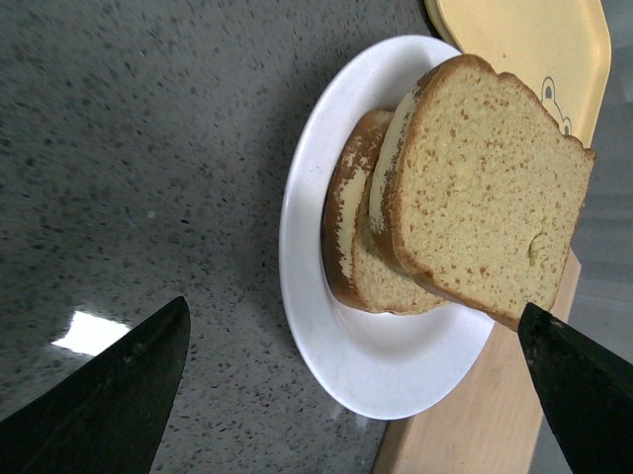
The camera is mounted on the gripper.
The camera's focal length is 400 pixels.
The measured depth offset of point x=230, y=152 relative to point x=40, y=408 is 10 cm.
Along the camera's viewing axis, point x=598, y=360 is 8 cm out.
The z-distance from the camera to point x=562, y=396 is 9 cm.
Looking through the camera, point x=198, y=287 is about 16 cm away.
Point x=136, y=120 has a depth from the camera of 14 cm.
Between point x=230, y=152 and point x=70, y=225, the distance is 7 cm.
